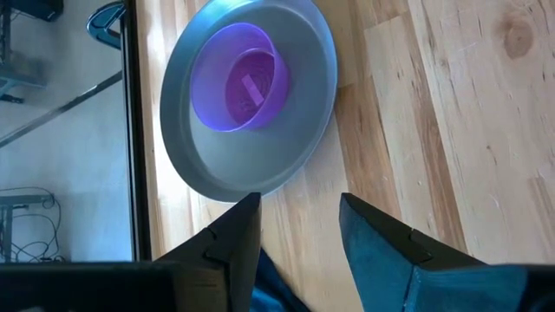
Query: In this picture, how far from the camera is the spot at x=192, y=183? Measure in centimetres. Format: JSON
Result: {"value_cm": 36.0}
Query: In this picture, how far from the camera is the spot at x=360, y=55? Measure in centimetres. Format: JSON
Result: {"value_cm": 28.2}
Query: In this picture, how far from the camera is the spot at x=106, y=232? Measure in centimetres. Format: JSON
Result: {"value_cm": 208.5}
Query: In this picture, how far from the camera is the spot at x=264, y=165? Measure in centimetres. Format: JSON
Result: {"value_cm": 32.8}
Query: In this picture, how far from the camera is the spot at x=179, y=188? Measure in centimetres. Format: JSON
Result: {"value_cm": 40.5}
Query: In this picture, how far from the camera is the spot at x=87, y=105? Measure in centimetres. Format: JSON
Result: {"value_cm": 235.9}
